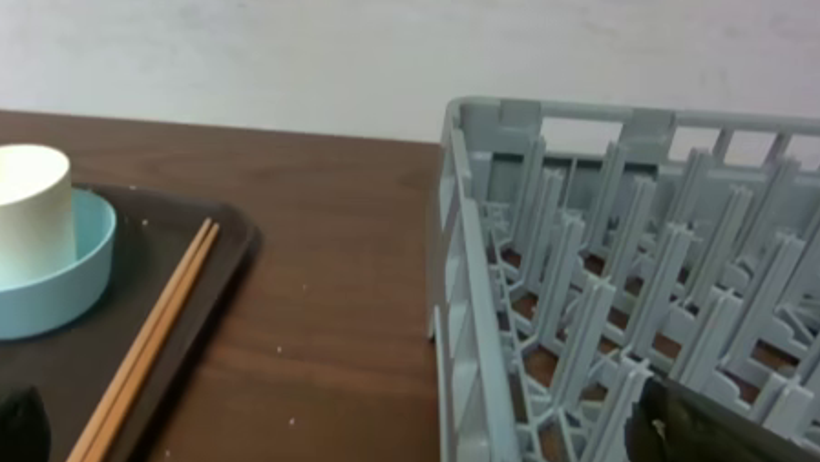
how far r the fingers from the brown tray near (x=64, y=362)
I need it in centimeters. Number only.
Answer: 28.1
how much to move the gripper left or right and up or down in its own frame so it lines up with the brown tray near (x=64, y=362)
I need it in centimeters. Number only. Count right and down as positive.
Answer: [-14.9, 14.0]
